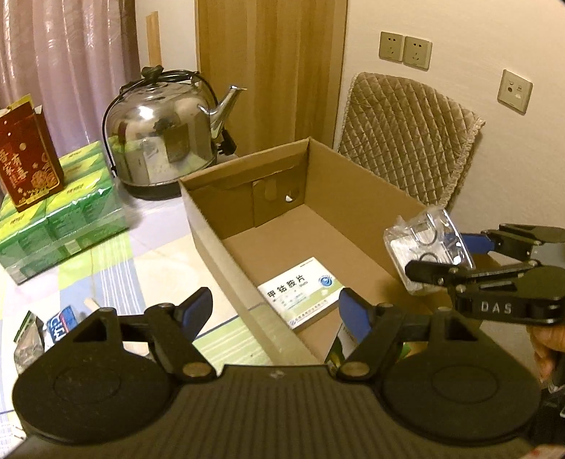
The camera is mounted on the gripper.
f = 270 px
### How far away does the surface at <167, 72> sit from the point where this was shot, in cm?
It's about 42.4 cm away.

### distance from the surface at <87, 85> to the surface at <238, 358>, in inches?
approx 53.3 in

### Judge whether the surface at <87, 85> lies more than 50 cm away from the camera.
Yes

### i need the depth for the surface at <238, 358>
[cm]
Roughly 28.0 cm from the viewpoint.

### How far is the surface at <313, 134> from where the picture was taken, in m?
0.893 m.

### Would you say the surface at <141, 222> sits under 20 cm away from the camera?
No

